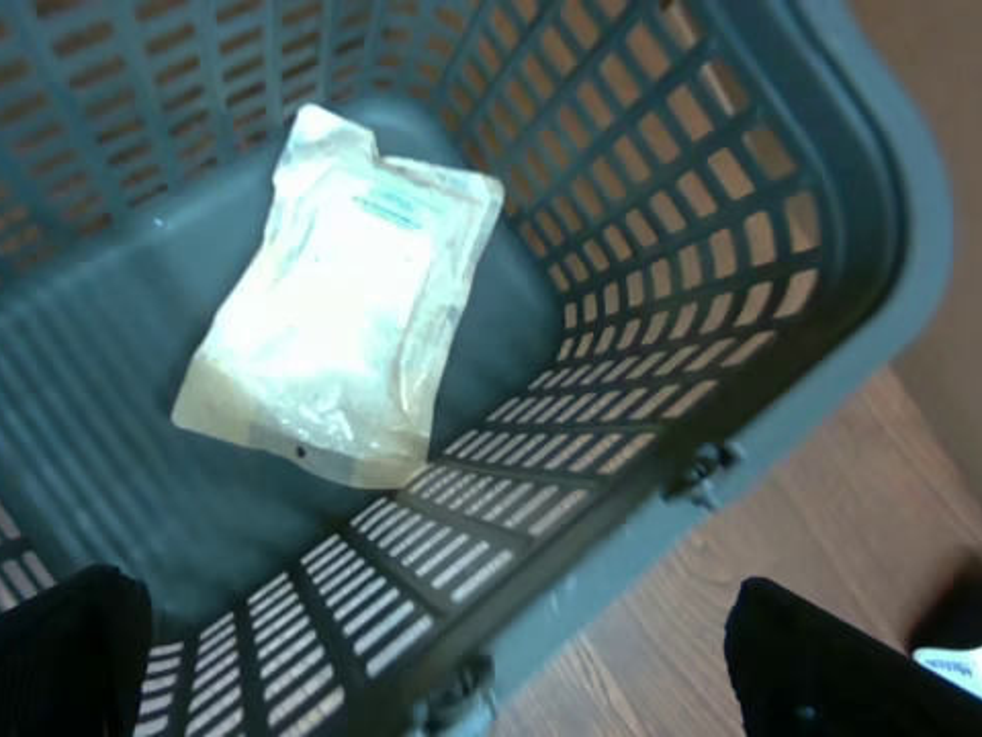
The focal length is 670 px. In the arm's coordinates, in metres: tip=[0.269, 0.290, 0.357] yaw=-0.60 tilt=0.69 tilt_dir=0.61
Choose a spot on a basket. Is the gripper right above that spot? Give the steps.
Basket: pixel (27, 142)
Where the gripper would land: (279, 516)
Gap right in the picture ≈ -0.127 m
Gap up in the picture ≈ 0.168 m
Picture right, in the arm's axes = (cos(yaw), sin(yaw)) = (cos(-0.60), sin(-0.60)) = (0.825, -0.565)
Picture up, in the arm's axes = (-sin(yaw), cos(yaw)) = (0.565, 0.825)
Move = gap right × picture right + gap up × picture up = -0.127 × (0.825, -0.565) + 0.168 × (0.565, 0.825) = (-0.010, 0.210) m
Goal = tip + move = (0.269, 0.290) + (-0.010, 0.210) = (0.259, 0.500) m
Length of the move = √((-0.010)² + 0.210²) = 0.210 m
Lined up (within 0.02 m)? 0.210 ≥ 0.02, so no
